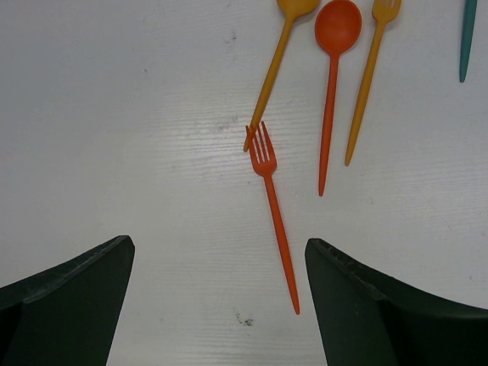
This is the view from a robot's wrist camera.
Q1. Scanning the camera image from right to left, does the orange fork at <368, 74> show up later than the gripper? Return JSON.
A1. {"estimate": "no"}

Q2. Gust hitting the red-orange spoon at <334, 48> on its outward-facing side: would it move left or right in the photo? Return JSON.
A2. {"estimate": "left"}

Q3. In this frame rotated by 180 degrees, is the yellow-orange spoon at <278, 57> to the left or right of the orange fork at <368, 74>? Return JSON.
A3. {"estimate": "right"}

Q4. To extend this photo's scene beyond the gripper, continuing away from the red-orange spoon at <334, 48>, should I add canvas on the left or right edge? Return JSON.
A4. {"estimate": "left"}

